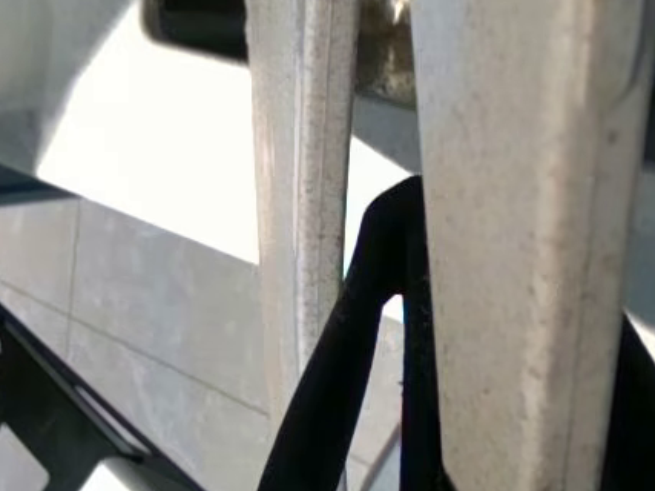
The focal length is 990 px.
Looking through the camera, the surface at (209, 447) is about 179.4 cm away.
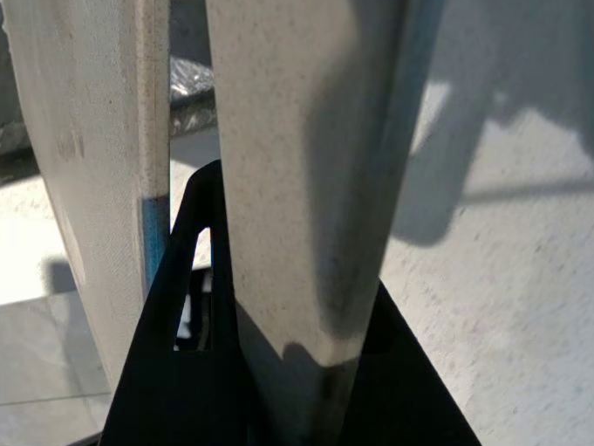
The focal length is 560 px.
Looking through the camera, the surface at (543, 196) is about 37.4 cm away.
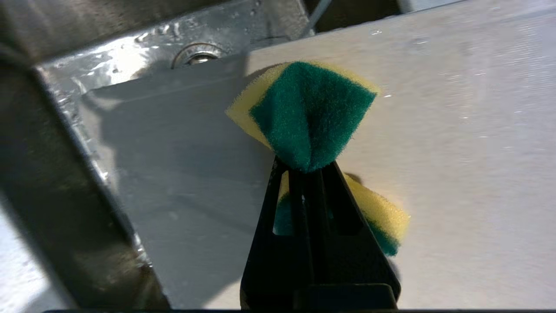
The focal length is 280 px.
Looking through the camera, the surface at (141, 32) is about 48.8 cm away.
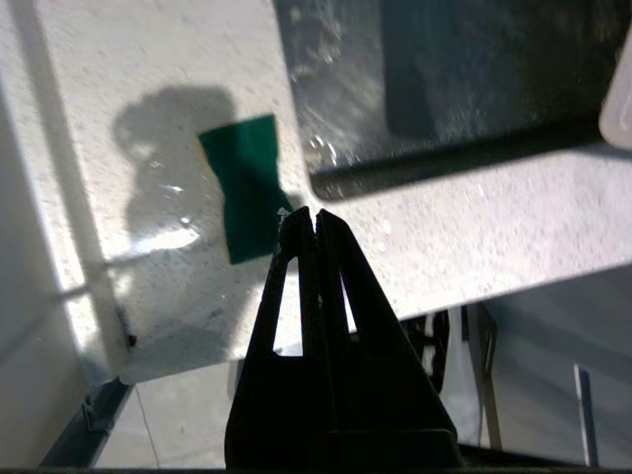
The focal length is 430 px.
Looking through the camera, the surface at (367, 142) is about 34.6 cm away.
